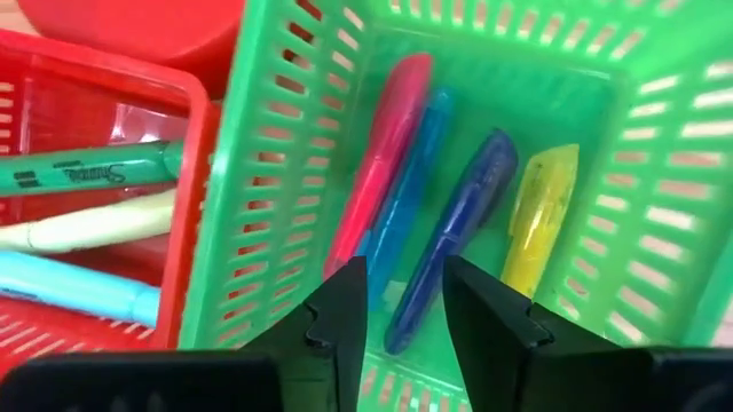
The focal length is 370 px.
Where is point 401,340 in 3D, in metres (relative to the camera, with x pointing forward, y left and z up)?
(0.138, -0.010, -0.051)

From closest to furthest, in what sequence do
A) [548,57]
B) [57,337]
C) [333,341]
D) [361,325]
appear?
[333,341], [361,325], [548,57], [57,337]

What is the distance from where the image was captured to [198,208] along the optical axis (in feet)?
0.321

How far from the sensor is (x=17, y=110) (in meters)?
0.170

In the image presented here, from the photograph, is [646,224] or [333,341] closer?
[333,341]

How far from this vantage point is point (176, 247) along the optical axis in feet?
0.320

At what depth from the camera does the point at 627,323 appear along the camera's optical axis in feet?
0.290

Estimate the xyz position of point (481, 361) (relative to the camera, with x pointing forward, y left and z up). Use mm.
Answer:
(76, -22, -32)

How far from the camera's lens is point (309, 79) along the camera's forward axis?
11.2 centimetres

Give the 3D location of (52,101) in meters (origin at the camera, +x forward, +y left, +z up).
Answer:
(0.170, 0.150, 0.048)

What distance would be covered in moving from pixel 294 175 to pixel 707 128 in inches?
4.21

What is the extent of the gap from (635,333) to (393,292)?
78 millimetres

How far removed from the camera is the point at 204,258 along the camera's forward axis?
0.097 m

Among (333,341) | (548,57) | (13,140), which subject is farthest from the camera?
(13,140)

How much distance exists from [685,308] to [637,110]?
61mm

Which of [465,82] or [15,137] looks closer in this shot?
[465,82]

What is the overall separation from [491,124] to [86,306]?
0.172 m

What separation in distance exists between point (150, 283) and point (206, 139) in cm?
10.1

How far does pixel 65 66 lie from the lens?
0.126 metres

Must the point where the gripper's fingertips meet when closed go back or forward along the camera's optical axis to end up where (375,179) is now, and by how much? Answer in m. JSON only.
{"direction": "forward", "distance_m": 0.019}

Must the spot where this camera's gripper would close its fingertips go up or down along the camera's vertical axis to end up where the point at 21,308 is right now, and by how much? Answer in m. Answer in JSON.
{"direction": "down", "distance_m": 0.024}

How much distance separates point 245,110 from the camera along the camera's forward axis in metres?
0.092

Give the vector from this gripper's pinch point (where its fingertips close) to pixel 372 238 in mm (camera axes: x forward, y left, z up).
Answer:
(22, 11, 7)

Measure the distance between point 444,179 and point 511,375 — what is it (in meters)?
0.079

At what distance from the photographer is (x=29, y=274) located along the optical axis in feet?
0.486

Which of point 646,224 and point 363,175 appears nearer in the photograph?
point 646,224

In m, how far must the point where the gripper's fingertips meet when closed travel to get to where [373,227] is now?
0.027
